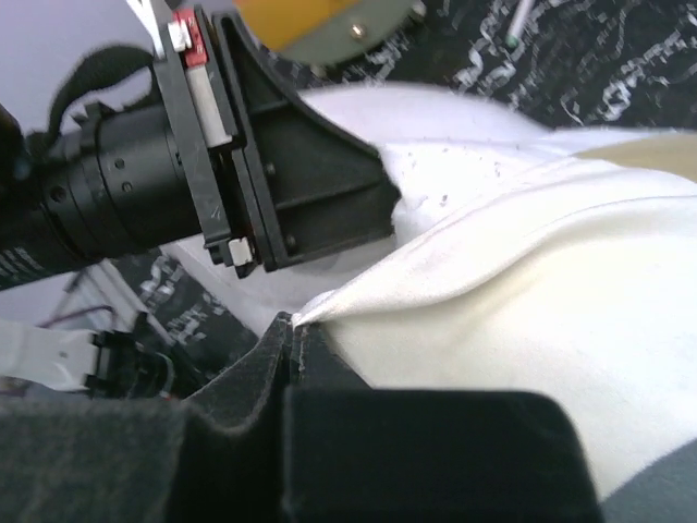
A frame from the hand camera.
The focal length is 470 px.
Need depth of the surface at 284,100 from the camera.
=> 19 centimetres
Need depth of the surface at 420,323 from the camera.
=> 16 centimetres
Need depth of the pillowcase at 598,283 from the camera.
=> 17 centimetres
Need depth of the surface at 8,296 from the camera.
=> 75 centimetres
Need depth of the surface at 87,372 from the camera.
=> 51 centimetres
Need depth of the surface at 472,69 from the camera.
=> 59 centimetres
